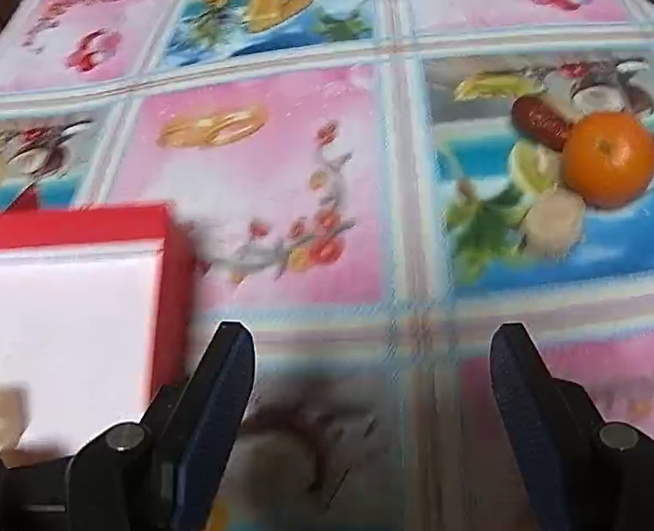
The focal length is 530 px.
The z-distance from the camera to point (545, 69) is 21.5 cm.
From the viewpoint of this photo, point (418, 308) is 16.9 cm away.
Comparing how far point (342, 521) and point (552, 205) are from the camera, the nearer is point (342, 521).
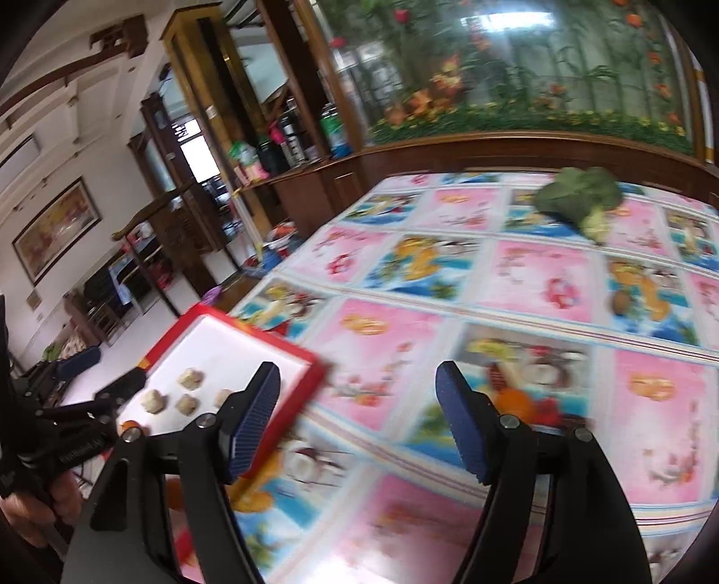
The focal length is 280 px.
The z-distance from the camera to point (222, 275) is 256.1 cm.
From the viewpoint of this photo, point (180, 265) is 98.0 cm away.
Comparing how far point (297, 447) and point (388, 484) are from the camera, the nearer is point (388, 484).
